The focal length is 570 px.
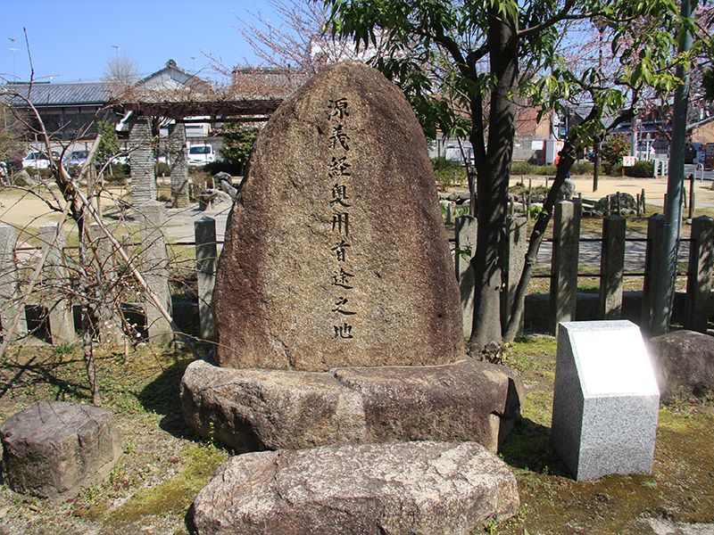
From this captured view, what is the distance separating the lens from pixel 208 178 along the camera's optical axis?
78.6 feet

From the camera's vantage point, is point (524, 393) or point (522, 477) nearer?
point (522, 477)

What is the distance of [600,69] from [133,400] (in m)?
4.89

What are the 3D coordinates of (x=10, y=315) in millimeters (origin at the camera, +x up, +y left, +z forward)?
(-486, 3530, 5687)

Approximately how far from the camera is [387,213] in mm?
3928

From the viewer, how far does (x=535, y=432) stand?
4.22 meters

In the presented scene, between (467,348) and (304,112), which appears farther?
(467,348)

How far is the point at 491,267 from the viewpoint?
5509mm

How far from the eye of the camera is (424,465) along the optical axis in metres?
3.24

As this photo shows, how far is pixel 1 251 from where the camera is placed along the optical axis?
5577 mm

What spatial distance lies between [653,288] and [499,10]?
3.56 meters

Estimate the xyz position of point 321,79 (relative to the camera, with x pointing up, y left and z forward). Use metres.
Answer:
(1.31, 0.25, 3.93)

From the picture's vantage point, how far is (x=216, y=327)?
3989mm

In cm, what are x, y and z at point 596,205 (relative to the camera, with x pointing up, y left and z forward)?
(174, -672, 1607)

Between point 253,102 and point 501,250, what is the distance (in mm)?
9926

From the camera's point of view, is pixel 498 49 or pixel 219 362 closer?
pixel 219 362

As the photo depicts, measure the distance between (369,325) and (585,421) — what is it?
149cm

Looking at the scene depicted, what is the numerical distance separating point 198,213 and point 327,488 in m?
16.1

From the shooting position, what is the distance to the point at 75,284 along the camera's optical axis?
428 centimetres

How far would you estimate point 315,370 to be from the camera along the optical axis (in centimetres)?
398

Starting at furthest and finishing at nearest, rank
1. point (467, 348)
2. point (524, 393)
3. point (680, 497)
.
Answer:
point (467, 348)
point (524, 393)
point (680, 497)

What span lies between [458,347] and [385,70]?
261 centimetres

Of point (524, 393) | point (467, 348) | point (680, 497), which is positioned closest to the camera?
point (680, 497)
